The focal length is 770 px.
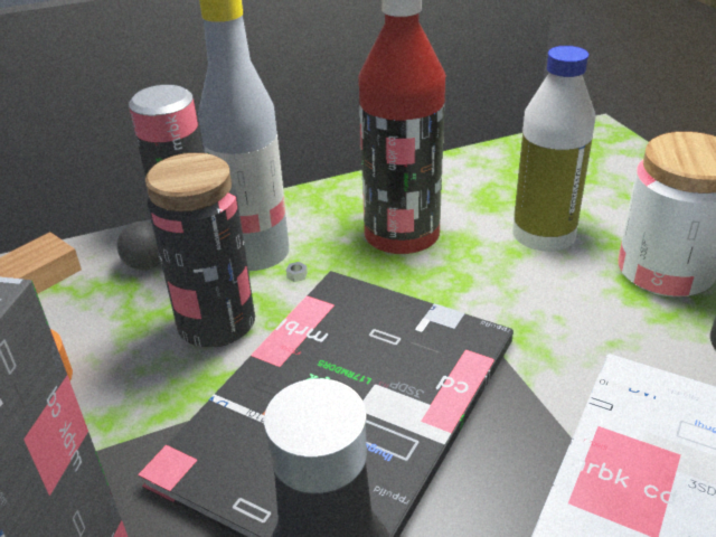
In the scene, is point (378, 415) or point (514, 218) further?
point (514, 218)

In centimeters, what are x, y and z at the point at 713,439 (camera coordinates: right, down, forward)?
(22.8, 11.0, 49.4)

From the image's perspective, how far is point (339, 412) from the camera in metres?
0.23

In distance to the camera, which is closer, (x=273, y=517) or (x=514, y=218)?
(x=273, y=517)

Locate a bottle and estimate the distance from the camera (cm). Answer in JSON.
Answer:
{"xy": [555, 154], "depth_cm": 61.9}

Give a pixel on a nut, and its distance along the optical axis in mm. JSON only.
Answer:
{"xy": [297, 271], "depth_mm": 665}

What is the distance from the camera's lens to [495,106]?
100.1 centimetres

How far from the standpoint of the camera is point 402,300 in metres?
0.61

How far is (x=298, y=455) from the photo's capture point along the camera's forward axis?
0.22 metres

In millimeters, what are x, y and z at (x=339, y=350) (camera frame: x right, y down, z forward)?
(-14, 61, 567)

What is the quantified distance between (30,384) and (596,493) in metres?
0.33

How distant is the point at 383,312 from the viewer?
0.60 meters

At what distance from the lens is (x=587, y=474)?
47.5cm

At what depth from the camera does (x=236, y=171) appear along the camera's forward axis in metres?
0.61

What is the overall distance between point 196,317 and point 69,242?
218 mm

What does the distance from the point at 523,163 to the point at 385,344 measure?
20.2 centimetres

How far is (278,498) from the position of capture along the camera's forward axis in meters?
0.24

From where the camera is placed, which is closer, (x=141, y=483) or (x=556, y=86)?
(x=141, y=483)

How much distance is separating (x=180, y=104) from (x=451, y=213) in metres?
0.27
